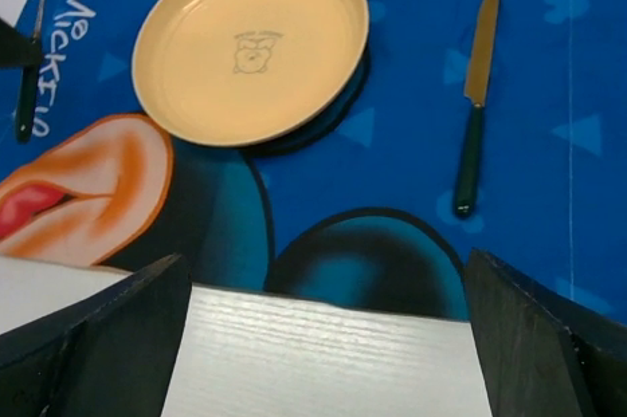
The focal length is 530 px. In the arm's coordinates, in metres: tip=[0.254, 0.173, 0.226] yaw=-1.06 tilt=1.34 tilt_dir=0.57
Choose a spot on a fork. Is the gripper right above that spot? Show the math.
Fork: at (24, 115)
Going straight down, the gripper lands at: (420, 368)
Error right in the picture: about -0.296 m
Error up in the picture: about 0.202 m
Picture right, in the arm's axes = (cos(yaw), sin(yaw)) = (cos(-1.06), sin(-1.06)) = (0.489, -0.872)
Picture up, in the arm's axes = (-sin(yaw), cos(yaw)) = (0.872, 0.489)
Move = error right * picture right + error up * picture up = -0.296 * (0.489, -0.872) + 0.202 * (0.872, 0.489) = (0.031, 0.357) m
Goal = tip + move = (0.254, 0.173) + (0.031, 0.357) = (0.285, 0.530) m
Length of the move = sqrt(0.031^2 + 0.357^2) = 0.358 m
Lined up (within 0.02 m)? 0.358 >= 0.02, so no
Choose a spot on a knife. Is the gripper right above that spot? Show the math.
Knife: at (486, 19)
Going straight down, the gripper lands at: (420, 368)
Error right in the picture: about 0.072 m
Error up in the picture: about 0.249 m
Picture right, in the arm's axes = (cos(yaw), sin(yaw)) = (cos(-1.06), sin(-1.06)) = (0.489, -0.872)
Picture up, in the arm's axes = (-sin(yaw), cos(yaw)) = (0.872, 0.489)
Move = error right * picture right + error up * picture up = 0.072 * (0.489, -0.872) + 0.249 * (0.872, 0.489) = (0.252, 0.059) m
Goal = tip + move = (0.254, 0.173) + (0.252, 0.059) = (0.506, 0.232) m
Length of the move = sqrt(0.252^2 + 0.059^2) = 0.259 m
Lined up (within 0.02 m)? 0.259 >= 0.02, so no
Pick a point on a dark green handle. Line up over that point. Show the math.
Dark green handle: at (469, 165)
Going straight down, the gripper lands at: (420, 368)
Error right in the picture: about 0.044 m
Error up in the picture: about 0.127 m
Picture right, in the arm's axes = (cos(yaw), sin(yaw)) = (cos(-1.06), sin(-1.06)) = (0.489, -0.872)
Picture up, in the arm's axes = (-sin(yaw), cos(yaw)) = (0.872, 0.489)
Move = error right * picture right + error up * picture up = 0.044 * (0.489, -0.872) + 0.127 * (0.872, 0.489) = (0.132, 0.024) m
Goal = tip + move = (0.254, 0.173) + (0.132, 0.024) = (0.386, 0.197) m
Length of the move = sqrt(0.132^2 + 0.024^2) = 0.134 m
Already lined up (within 0.02 m)? 0.134 >= 0.02, so no
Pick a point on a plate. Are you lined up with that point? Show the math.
Plate: at (251, 44)
Going straight down, the gripper lands at: (420, 368)
Error right in the picture: about -0.120 m
Error up in the picture: about 0.265 m
Picture right, in the arm's axes = (cos(yaw), sin(yaw)) = (cos(-1.06), sin(-1.06)) = (0.489, -0.872)
Picture up, in the arm's axes = (-sin(yaw), cos(yaw)) = (0.872, 0.489)
Move = error right * picture right + error up * picture up = -0.120 * (0.489, -0.872) + 0.265 * (0.872, 0.489) = (0.172, 0.234) m
Goal = tip + move = (0.254, 0.173) + (0.172, 0.234) = (0.426, 0.407) m
Length of the move = sqrt(0.172^2 + 0.234^2) = 0.290 m
Lined up (within 0.02 m)? 0.290 >= 0.02, so no
